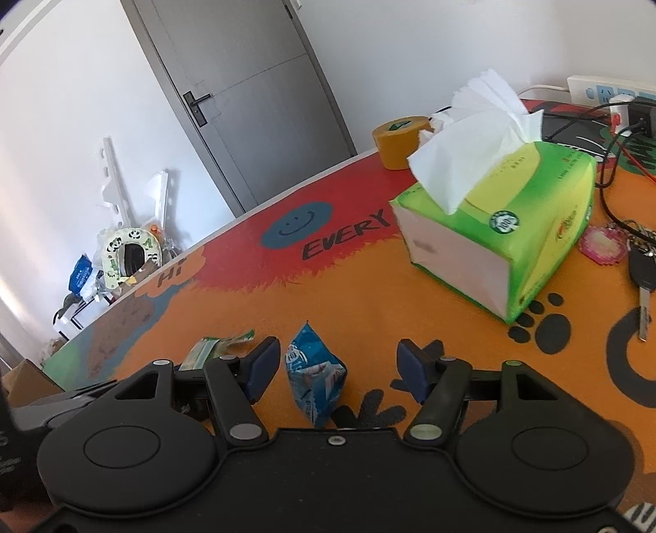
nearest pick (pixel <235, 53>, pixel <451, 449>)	pixel <451, 449>
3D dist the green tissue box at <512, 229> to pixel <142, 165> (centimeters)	190.5
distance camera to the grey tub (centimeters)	no grey tub visible
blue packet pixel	<313, 369>
